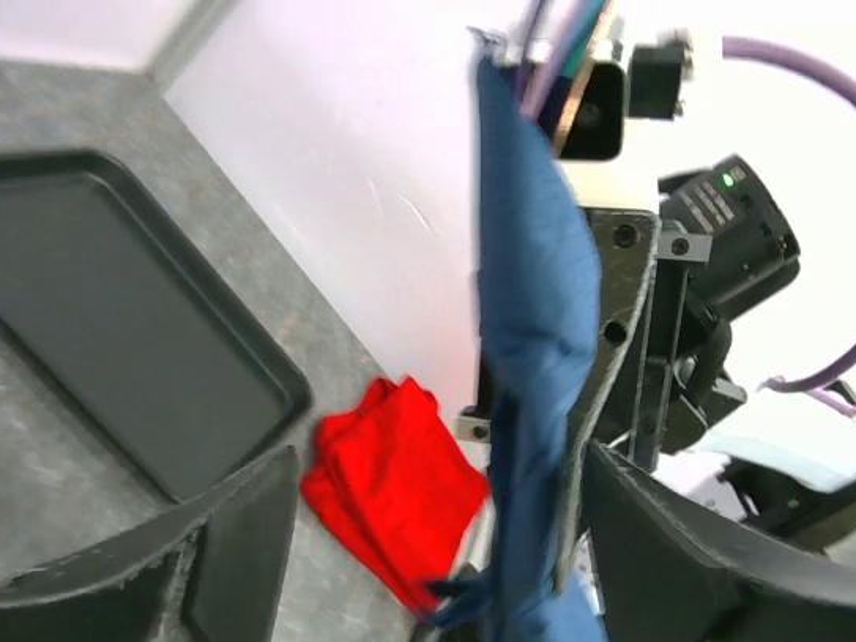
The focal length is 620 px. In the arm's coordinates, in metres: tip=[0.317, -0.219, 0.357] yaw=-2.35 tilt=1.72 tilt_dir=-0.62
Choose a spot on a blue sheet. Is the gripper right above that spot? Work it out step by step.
Blue sheet: pixel (538, 279)
Spot straight below the gripper: (437, 458)
Gap right in the picture ≈ -0.017 m, after correcting for the viewing angle (in raw pixels, the point is right of the landing spot)
Gap up in the picture ≈ 0.007 m
Picture right, in the arm's axes = (cos(yaw), sin(yaw)) = (cos(-2.35), sin(-2.35)) = (-0.703, -0.711)
Picture up, in the arm's axes = (-sin(yaw), cos(yaw)) = (0.711, -0.703)
Move = gap right × picture right + gap up × picture up = -0.017 × (-0.703, -0.711) + 0.007 × (0.711, -0.703) = (0.017, 0.007) m
New position = tip + move = (0.317, -0.219) + (0.017, 0.007) = (0.334, -0.212) m
Distance to move = √(0.017² + 0.007²) = 0.018 m
Lined up (within 0.02 m)? 0.018 < 0.02, so yes
